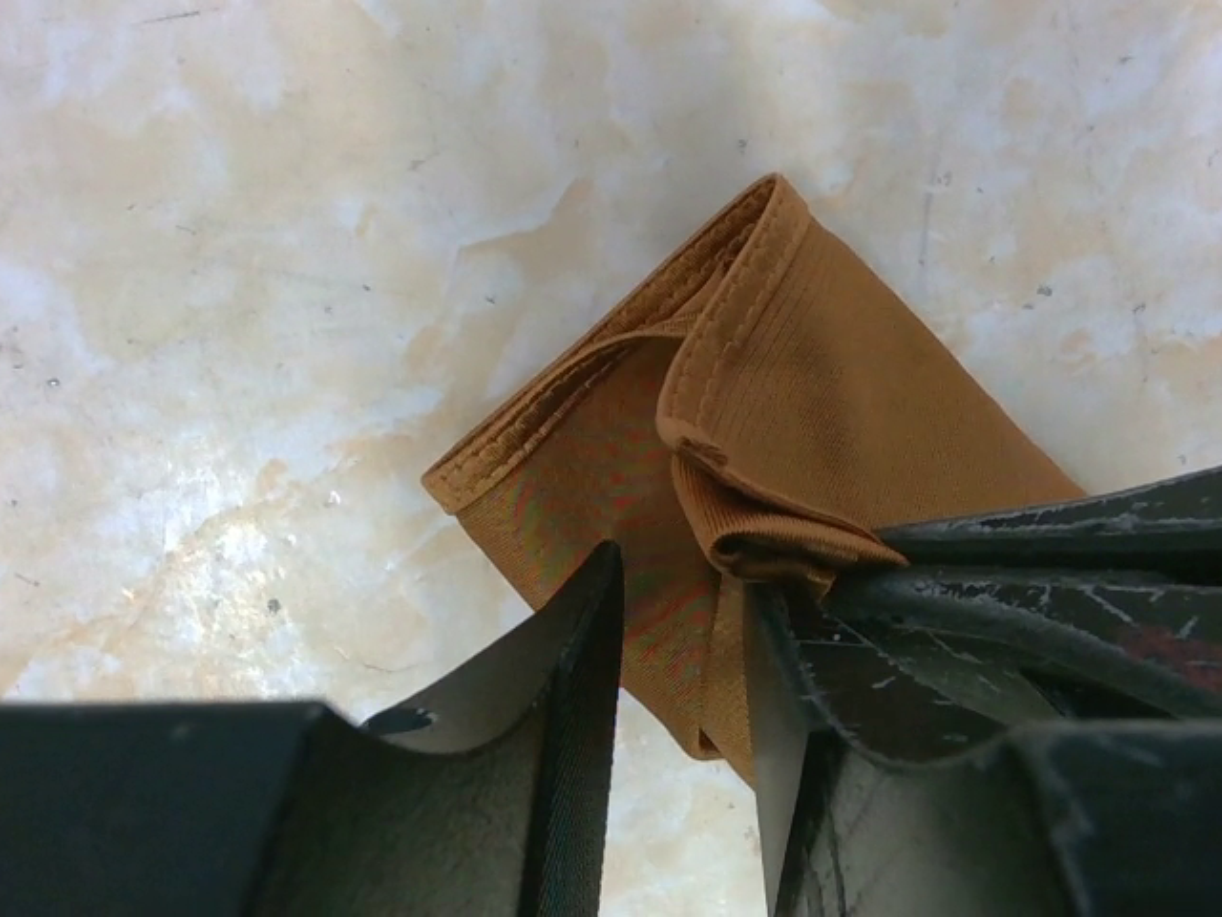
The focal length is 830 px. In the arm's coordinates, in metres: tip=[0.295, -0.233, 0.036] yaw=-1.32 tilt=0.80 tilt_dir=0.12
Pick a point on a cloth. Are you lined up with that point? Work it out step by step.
Cloth: at (757, 421)
Going straight down, the gripper lands at: (678, 557)
Gap right in the image ≈ 0.009 m
Gap up in the image ≈ 0.027 m
Image right, in the arm's axes = (cos(yaw), sin(yaw)) = (cos(-1.32), sin(-1.32)) = (0.248, -0.969)
Image up, in the arm's axes = (-sin(yaw), cos(yaw)) = (0.969, 0.248)
Move = gap right × image right + gap up × image up = 0.009 × (0.248, -0.969) + 0.027 × (0.969, 0.248) = (0.028, -0.002) m
Target = tip + move = (0.295, -0.233) + (0.028, -0.002) = (0.323, -0.235) m
Distance to move = √(0.028² + (-0.002)²) = 0.028 m
Lined up (within 0.02 m)? 0.028 ≥ 0.02, so no
